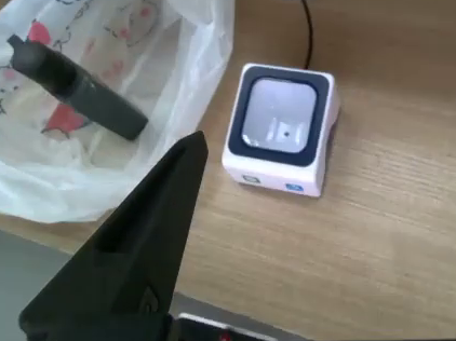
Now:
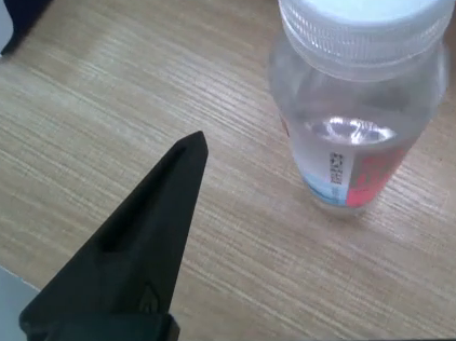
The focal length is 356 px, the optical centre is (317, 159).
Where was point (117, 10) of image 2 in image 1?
[386, 140]
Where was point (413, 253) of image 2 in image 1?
out of view
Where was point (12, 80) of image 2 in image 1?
[329, 217]
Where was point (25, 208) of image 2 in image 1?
[394, 321]
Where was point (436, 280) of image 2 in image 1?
out of view
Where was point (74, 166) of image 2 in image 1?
[416, 278]
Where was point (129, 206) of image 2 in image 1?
on the gripper
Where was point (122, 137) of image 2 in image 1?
[444, 247]
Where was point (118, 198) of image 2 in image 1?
out of view
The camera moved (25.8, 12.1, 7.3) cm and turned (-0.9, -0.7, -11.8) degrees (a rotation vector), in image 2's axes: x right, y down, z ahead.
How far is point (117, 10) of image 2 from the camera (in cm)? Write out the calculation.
Same point in image 1: (386, 140)
Lens distortion: small
With the camera's turn undone = (386, 140) rotated by (0.9, 0.7, 11.8) degrees = (394, 149)
Disparity in x = 394 − 117 = 277 px
Pixels from centre = 394 − 317 = 77 px
Depth = (focal length × move right − pixels from centre × move ahead) / disparity = (356 × 25.8 − 77 × 7.3) / 277 = (9184.8 − 562.1) / 277 = 8622.7 / 277 = 31.1 cm
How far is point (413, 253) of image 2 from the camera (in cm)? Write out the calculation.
Same point in image 1: out of view, so can't triangulate
Depth ≈ 23.8 cm
